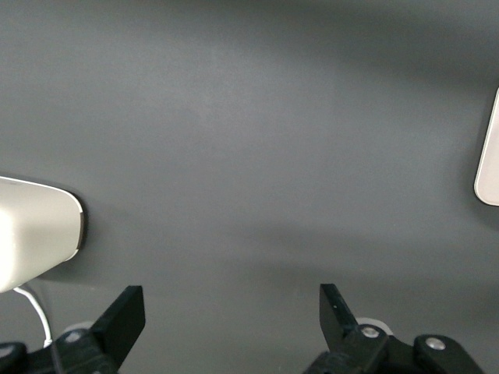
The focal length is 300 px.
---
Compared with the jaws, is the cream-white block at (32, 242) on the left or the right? Left.
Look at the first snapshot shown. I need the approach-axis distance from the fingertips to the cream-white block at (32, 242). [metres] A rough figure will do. 0.26 metres.
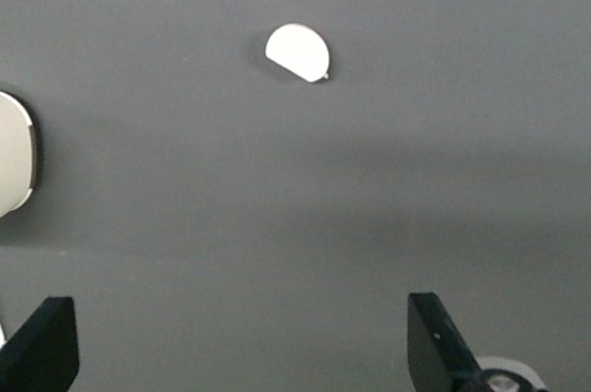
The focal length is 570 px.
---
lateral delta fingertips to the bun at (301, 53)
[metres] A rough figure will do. Right: 0.03 metres.
